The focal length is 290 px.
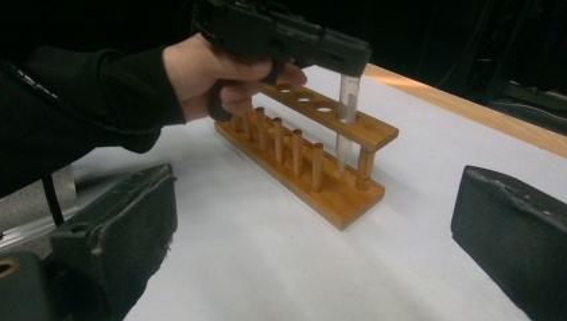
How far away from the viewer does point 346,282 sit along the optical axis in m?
0.238

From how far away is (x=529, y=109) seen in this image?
1624mm

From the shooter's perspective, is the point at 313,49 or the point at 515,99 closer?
the point at 313,49

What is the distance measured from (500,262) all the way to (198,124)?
421mm

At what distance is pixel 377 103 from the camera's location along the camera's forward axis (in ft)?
1.564

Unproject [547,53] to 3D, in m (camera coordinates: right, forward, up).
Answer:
(1.514, 1.669, 0.614)

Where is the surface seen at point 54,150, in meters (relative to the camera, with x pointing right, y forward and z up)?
(-0.208, 0.263, 0.009)

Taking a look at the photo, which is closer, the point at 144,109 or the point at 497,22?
the point at 144,109

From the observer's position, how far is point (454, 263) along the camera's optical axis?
247mm

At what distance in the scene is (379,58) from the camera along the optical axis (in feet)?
5.101

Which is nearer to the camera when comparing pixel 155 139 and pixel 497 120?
pixel 155 139

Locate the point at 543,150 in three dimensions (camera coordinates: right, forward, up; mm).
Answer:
(325, 364, 13)

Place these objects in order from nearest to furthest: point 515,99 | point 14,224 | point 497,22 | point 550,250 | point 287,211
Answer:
point 550,250, point 287,211, point 14,224, point 497,22, point 515,99

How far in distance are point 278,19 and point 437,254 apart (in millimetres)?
241

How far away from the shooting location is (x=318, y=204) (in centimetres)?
29.0

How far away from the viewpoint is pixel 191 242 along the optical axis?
275 millimetres

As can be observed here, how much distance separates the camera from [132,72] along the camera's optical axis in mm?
248

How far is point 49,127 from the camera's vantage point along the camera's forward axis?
25.2 cm

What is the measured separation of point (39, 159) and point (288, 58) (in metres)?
0.242

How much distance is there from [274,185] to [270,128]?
0.313ft

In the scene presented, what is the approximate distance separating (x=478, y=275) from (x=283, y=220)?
0.172 metres

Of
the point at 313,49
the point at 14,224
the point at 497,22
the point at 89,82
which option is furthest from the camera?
the point at 497,22

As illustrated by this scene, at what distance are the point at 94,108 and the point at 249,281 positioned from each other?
0.200m
